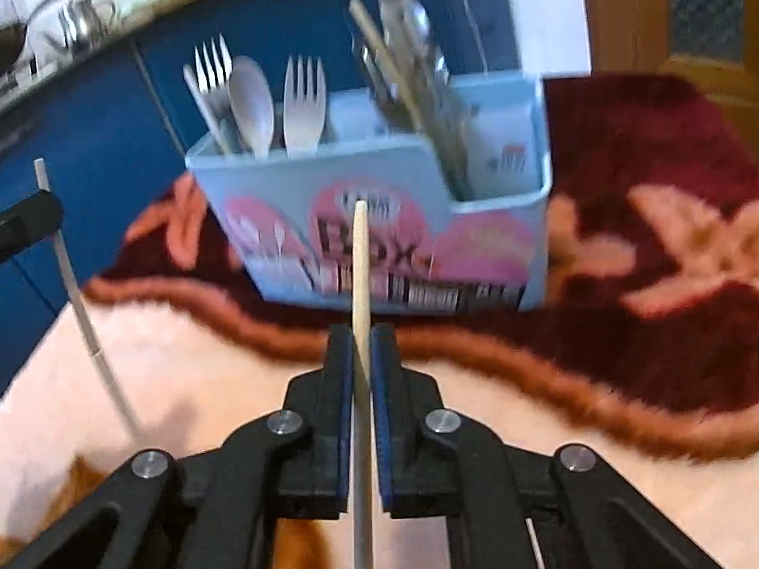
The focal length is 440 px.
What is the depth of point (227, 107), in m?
0.270
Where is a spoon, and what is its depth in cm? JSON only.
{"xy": [249, 91], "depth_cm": 25.3}
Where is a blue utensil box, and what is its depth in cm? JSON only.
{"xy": [444, 253], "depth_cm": 21.0}
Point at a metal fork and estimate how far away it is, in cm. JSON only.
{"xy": [304, 84], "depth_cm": 24.3}
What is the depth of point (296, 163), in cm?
20.1
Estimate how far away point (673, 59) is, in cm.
100.8
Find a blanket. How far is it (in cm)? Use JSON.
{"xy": [679, 347], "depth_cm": 16.2}
